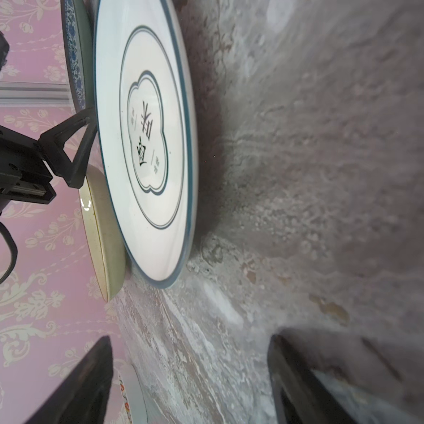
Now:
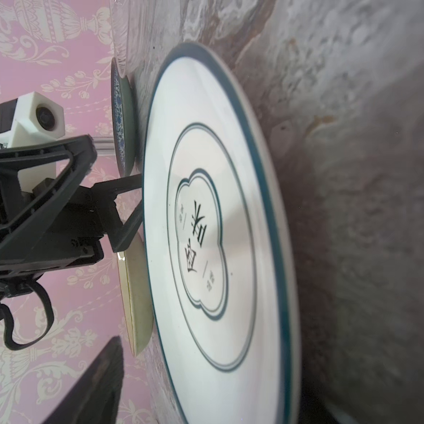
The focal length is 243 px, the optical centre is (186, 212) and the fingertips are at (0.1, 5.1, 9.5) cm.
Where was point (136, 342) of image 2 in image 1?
[109, 289]
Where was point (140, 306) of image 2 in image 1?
[111, 246]
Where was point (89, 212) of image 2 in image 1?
[38, 158]
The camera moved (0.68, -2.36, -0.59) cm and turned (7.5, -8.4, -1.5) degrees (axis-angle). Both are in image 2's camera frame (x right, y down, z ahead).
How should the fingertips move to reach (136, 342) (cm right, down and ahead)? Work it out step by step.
Match in image 1: (109, 289)
Lens distortion: small, but non-square pixels can throw off triangulation
Depth: about 28.1 cm
Right of the camera: about -5.8 cm
Down from the camera: about 14.1 cm
Offset = (right, down, depth) - fingertips = (-5.8, 14.1, 28.1) - (0.1, 5.1, 9.5) = (-5.9, 9.0, 18.6) cm
Between the fingers? no
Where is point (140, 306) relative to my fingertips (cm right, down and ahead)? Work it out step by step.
Match in image 1: (111, 246)
Lens distortion: small, but non-square pixels can throw off triangulation
Depth: about 26.8 cm
Right of the camera: about -5.1 cm
Down from the camera: about 9.7 cm
Offset = (right, down, depth) - fingertips = (-5.1, 9.7, 26.8) - (0.1, 5.1, 9.5) = (-5.2, 4.6, 17.3) cm
Between the fingers? no
